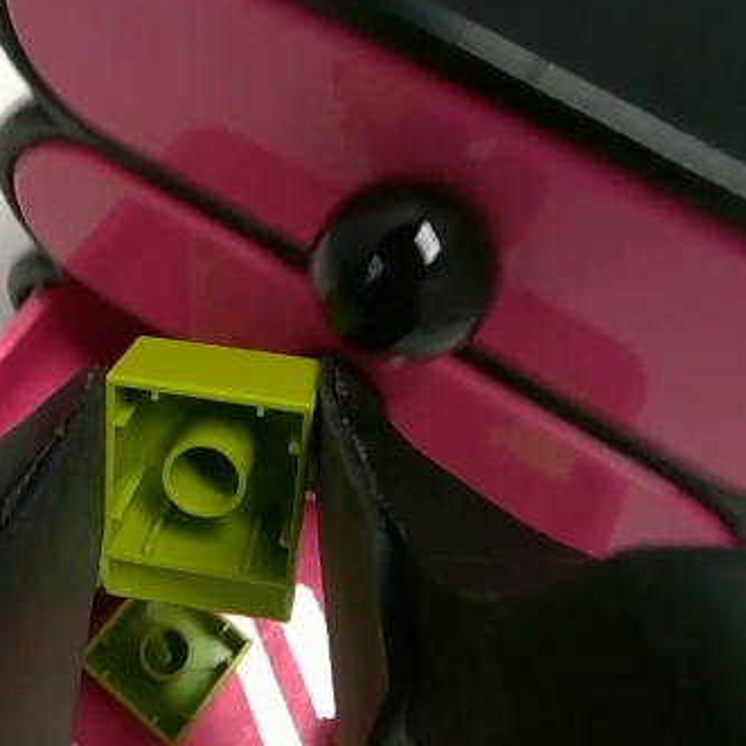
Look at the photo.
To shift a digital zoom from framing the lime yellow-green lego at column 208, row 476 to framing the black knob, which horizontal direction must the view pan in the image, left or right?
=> Right
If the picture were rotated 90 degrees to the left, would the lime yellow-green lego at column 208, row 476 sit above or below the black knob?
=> Below
